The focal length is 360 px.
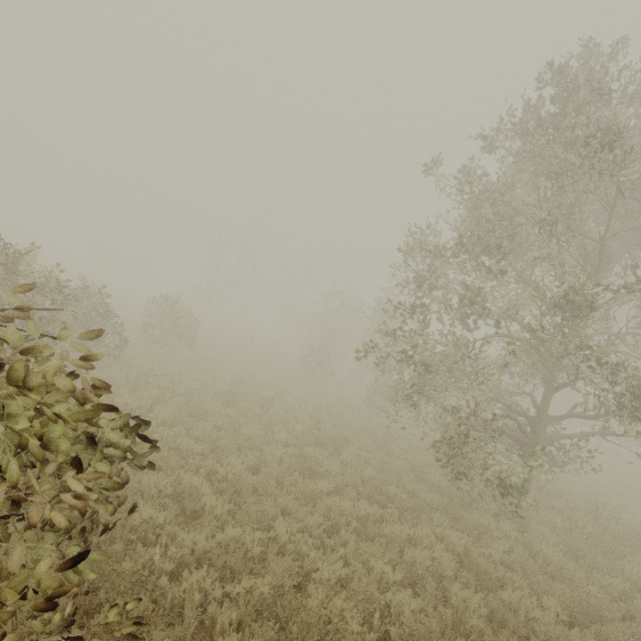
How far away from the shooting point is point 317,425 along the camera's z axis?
44.0ft

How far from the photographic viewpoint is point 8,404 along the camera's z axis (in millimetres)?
1993

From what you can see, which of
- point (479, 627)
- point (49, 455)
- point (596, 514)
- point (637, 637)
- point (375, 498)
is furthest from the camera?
point (596, 514)

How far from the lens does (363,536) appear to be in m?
6.99

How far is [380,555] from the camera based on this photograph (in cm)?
594

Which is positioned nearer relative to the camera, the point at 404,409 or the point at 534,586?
the point at 534,586

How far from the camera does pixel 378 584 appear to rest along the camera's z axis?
5.59 meters

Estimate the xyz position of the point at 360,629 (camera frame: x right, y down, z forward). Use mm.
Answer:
(519, 4028, 4556)

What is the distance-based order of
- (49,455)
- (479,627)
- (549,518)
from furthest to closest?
(549,518) > (479,627) > (49,455)

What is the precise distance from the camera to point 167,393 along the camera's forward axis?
11834mm

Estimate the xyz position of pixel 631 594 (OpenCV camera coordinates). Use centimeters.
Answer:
(643, 570, 720)

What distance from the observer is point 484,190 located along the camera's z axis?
8.99 m

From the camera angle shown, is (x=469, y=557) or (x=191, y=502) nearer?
(x=191, y=502)

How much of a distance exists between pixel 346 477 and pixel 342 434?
4190 millimetres

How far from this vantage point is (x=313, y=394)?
56.5 ft

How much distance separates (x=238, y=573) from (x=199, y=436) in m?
4.72

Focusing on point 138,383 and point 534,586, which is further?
point 138,383

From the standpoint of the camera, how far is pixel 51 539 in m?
2.31

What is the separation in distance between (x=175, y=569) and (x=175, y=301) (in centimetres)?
1543

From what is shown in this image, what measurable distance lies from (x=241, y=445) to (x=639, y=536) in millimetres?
12306
